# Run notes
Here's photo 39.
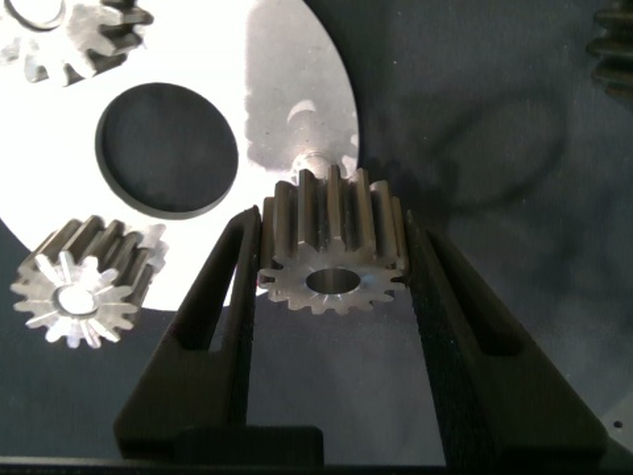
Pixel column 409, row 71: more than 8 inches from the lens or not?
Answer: no
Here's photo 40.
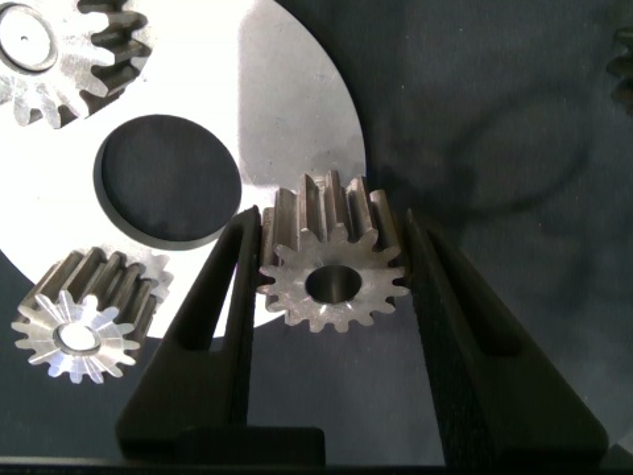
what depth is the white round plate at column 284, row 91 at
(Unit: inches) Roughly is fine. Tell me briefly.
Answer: Depth: 5 inches.
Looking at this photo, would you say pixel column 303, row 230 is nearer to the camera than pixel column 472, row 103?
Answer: yes
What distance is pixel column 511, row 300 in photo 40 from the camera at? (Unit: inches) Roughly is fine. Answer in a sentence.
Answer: It's 8 inches away.
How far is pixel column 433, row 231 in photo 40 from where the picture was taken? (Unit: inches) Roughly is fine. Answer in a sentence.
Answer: It's roughly 4 inches from the lens.
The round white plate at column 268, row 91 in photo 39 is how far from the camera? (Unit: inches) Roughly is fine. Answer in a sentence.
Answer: The round white plate at column 268, row 91 in photo 39 sits about 6 inches away.
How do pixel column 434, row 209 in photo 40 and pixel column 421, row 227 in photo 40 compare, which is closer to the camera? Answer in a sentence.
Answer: It looks like pixel column 421, row 227 in photo 40 is nearer.
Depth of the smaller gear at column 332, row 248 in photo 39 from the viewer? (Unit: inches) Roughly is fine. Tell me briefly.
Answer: Somewhere near 4 inches.
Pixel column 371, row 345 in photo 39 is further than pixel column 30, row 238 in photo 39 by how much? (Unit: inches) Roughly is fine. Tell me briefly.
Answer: Estimated 2 inches.
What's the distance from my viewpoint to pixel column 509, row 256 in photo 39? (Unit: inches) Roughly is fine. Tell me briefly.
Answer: Approximately 8 inches.
